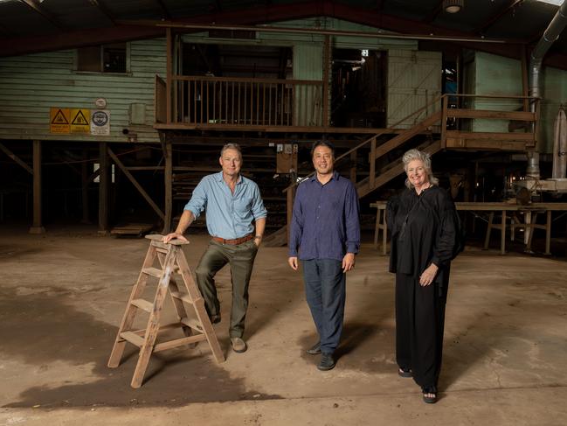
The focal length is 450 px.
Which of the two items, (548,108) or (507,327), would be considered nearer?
(507,327)

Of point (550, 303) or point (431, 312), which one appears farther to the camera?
point (550, 303)

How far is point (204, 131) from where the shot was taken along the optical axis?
11.1 meters

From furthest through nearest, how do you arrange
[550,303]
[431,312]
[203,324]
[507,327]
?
1. [550,303]
2. [507,327]
3. [203,324]
4. [431,312]

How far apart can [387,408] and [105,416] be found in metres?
1.79

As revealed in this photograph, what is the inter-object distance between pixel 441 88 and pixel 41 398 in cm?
1228

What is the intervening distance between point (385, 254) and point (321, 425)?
649 centimetres

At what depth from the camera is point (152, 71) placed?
38.4 feet

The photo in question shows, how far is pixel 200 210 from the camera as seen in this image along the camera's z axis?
380 cm

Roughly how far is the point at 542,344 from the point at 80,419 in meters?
3.89

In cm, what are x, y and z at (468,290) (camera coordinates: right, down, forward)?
(251, 106, 606)

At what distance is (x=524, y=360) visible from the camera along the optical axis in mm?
3729

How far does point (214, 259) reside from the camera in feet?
12.4

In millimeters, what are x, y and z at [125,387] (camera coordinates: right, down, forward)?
(-1120, 1238, 3159)

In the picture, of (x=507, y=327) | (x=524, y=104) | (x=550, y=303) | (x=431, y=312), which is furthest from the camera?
(x=524, y=104)

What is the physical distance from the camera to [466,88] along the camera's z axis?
1231 centimetres

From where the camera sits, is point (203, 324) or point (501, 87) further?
point (501, 87)

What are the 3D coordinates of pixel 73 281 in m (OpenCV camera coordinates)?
(-3.01, 0.98, 6.39)

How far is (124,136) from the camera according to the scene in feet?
38.8

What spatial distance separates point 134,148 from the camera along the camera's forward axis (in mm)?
12683

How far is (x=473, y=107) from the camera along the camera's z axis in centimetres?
1189

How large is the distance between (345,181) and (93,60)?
412 inches

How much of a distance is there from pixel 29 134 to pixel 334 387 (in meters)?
11.4
